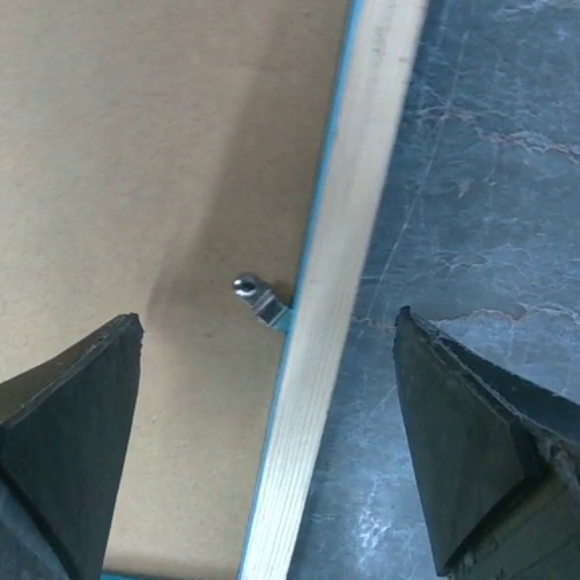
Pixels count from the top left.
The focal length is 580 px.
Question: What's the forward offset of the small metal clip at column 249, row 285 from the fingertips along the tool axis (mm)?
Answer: 14 millimeters

